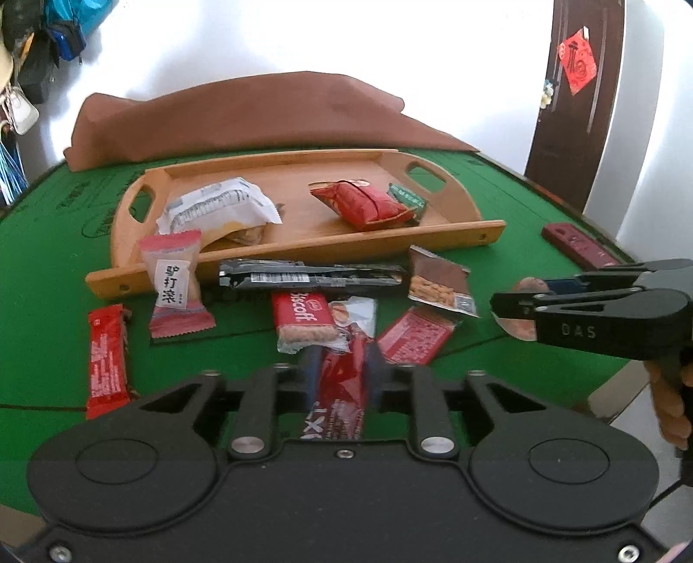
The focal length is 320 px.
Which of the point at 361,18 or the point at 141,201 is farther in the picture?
the point at 361,18

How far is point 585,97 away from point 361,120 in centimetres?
180.3

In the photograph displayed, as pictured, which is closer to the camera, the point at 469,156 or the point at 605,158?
the point at 469,156

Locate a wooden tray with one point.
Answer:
(451,234)

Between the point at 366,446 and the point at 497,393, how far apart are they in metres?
0.046

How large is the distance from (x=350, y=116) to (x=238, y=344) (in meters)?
0.552

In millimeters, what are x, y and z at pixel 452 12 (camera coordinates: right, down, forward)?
(399, -967, 853)

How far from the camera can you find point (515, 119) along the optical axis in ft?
3.924

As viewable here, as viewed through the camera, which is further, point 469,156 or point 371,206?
point 469,156

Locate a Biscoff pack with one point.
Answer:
(303,323)

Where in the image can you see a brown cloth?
[243,117]

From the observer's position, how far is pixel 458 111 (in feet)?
3.672

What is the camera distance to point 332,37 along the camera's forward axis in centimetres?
85.0

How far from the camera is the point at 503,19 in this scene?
0.887 metres

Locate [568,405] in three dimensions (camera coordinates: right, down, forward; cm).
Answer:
(14.7, 8.6, 16.1)

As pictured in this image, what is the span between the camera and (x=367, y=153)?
47.0 cm

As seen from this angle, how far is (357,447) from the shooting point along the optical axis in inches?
2.39

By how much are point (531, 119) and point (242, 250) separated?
5.066ft

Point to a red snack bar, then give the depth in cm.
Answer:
(340,399), 13.2 cm

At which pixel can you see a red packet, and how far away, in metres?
[364,204], 0.274 metres

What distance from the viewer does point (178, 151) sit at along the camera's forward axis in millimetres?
499

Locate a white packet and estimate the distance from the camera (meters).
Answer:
[217,204], 0.244 meters

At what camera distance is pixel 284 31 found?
0.800 metres
